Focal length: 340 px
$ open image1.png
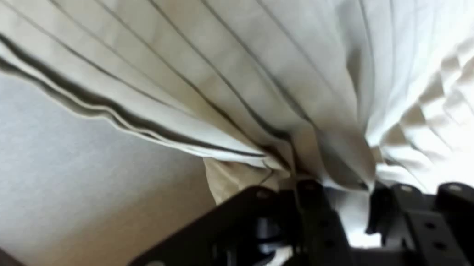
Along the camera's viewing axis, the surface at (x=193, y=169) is 39.6 cm out.
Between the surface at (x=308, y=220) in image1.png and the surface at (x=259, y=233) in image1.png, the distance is 2.6 cm.
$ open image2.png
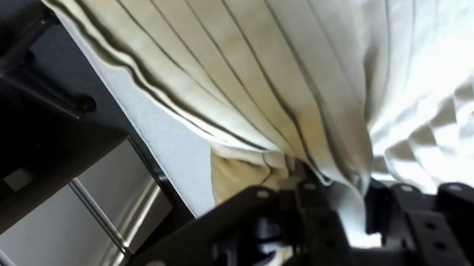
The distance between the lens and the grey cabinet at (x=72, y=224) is 110.4 cm.
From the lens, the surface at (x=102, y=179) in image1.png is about 41.2 cm away.
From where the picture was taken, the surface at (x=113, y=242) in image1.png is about 46.2 cm away.
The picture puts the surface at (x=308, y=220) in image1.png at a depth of 9.7 cm.
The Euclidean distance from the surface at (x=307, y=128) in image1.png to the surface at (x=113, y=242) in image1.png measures 41.1 cm.
